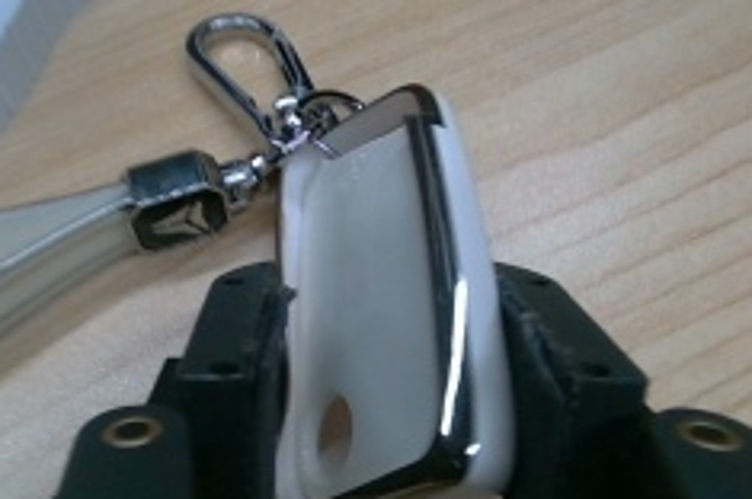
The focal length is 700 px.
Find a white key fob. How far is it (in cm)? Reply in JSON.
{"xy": [398, 430], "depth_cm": 7.8}
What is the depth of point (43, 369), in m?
0.120
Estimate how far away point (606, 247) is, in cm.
13.1
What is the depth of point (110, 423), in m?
0.070
